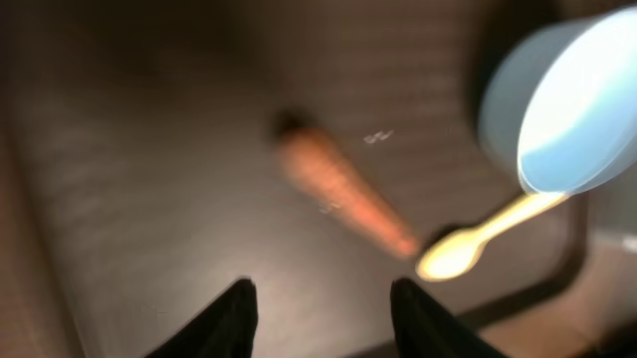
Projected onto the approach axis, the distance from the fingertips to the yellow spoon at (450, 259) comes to 0.126 m.
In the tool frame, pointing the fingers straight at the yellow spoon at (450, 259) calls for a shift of 0.101 m right and 0.093 m down.
